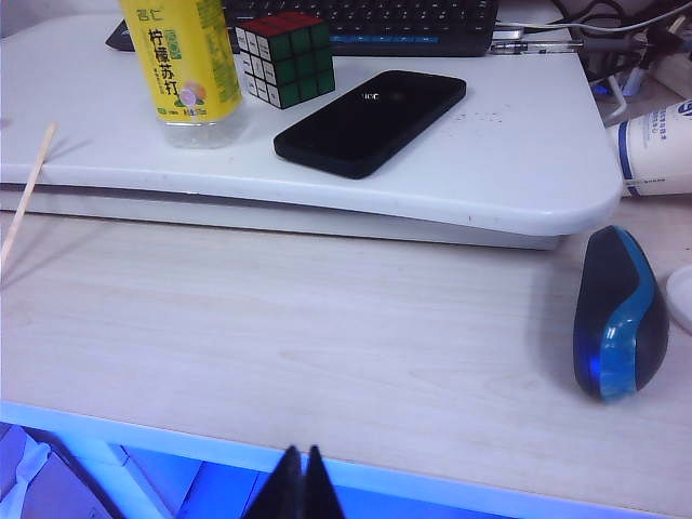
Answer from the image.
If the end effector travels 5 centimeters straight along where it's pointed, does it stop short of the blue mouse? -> Yes.
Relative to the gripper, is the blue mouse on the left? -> No.
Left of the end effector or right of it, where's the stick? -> Left.
